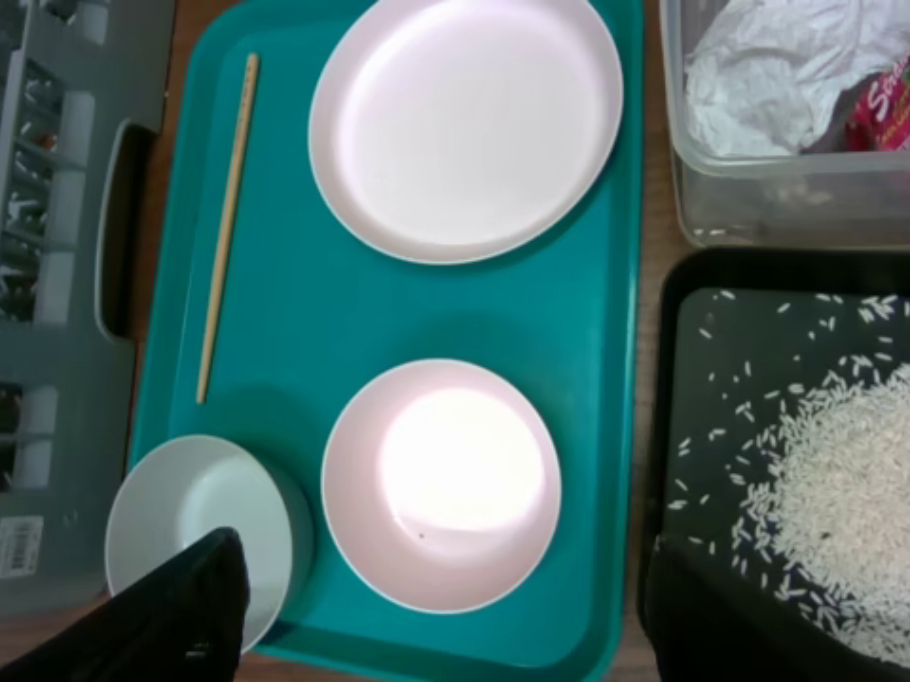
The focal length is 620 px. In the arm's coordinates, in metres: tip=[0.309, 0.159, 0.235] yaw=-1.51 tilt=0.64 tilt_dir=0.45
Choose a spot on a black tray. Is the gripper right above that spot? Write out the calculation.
Black tray: pixel (728, 635)
Going straight down, the gripper lands at: (568, 474)
Gap right in the image ≈ 0.039 m
Gap up in the image ≈ -0.002 m
Image right, in the arm's axes = (cos(yaw), sin(yaw)) = (cos(-1.51), sin(-1.51)) = (0.061, -0.998)
Image up, in the arm's axes = (-sin(yaw), cos(yaw)) = (0.998, 0.061)
Move = gap right × image right + gap up × image up = 0.039 × (0.061, -0.998) + (-0.002) × (0.998, 0.061) = (0.000, -0.039) m
New position = tip + move = (0.309, 0.159) + (0.000, -0.039) = (0.309, 0.120) m
Distance to move = √(0.000² + (-0.039)²) = 0.039 m
Lined up (within 0.02 m)? 0.039 ≥ 0.02, so no
